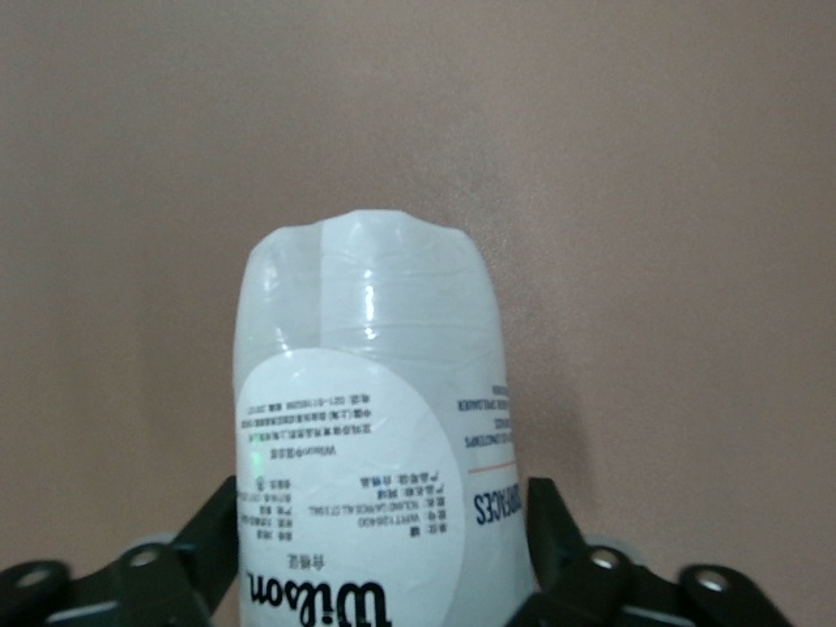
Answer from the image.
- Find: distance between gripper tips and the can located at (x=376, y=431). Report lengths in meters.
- 0.072 m
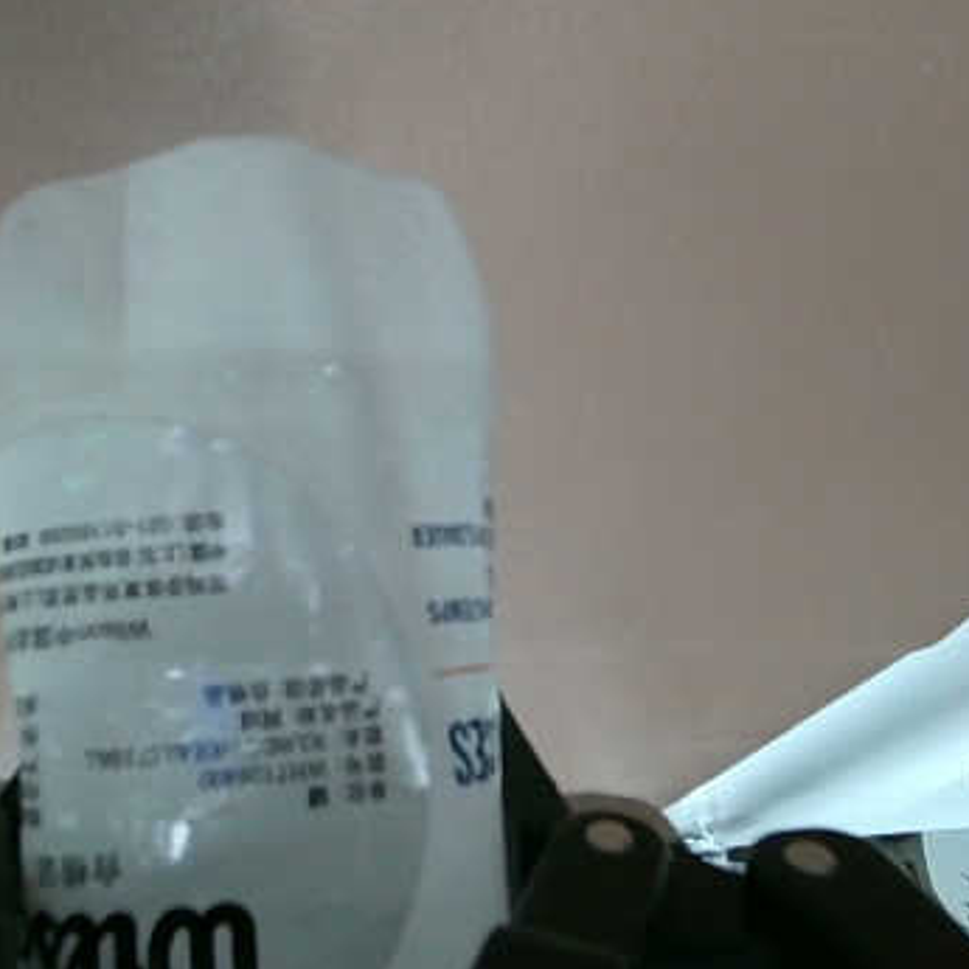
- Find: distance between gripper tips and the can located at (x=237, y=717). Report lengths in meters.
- 0.071 m
